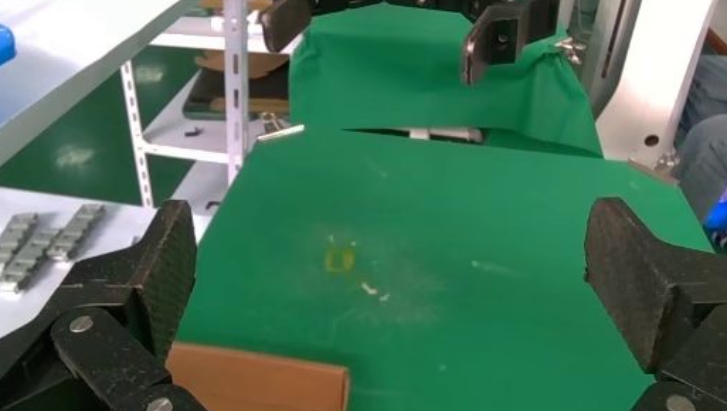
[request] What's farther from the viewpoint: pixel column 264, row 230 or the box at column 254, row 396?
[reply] Pixel column 264, row 230 is further.
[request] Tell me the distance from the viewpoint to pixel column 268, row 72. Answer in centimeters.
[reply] 178.8 cm, roughly.
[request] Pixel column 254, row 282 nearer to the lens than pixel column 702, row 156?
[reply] Yes
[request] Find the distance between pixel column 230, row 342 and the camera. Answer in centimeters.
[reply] Roughly 58.6 cm from the viewpoint.
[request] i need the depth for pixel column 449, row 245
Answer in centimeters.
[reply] The camera is 72.3 cm from pixel column 449, row 245.
